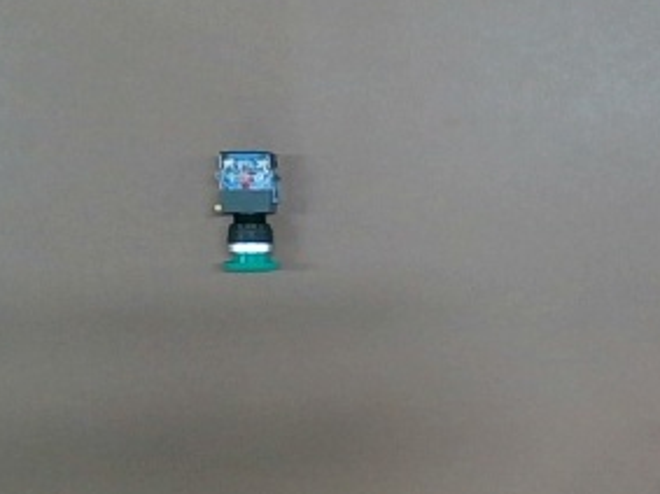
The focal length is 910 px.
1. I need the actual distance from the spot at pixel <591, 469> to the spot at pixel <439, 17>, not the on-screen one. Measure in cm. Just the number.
32.9
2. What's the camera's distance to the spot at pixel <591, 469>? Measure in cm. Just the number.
61.4
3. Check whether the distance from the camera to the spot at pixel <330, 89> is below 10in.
No.
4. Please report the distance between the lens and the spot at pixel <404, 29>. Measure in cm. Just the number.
60.5
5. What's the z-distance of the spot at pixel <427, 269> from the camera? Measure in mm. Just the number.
617
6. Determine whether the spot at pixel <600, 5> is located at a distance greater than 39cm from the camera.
Yes.
